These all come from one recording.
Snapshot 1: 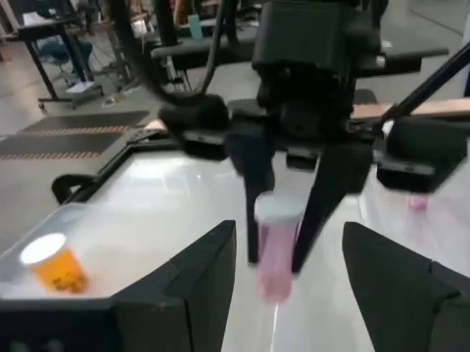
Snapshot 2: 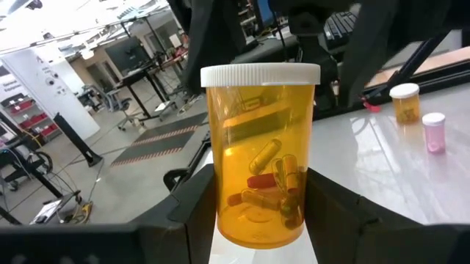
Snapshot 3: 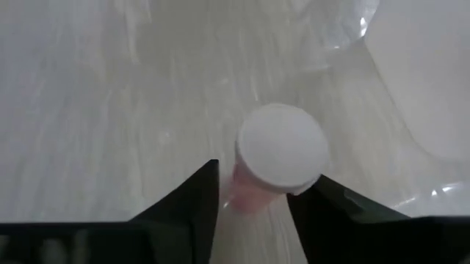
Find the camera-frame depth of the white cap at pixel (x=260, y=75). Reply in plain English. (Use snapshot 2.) Approximately 7.6 cm.
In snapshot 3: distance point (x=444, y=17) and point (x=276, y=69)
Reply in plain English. roughly 16.6 cm
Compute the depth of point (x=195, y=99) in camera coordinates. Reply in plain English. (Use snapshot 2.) About 449.5 cm.
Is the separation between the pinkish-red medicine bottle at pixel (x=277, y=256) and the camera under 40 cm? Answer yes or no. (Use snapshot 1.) yes
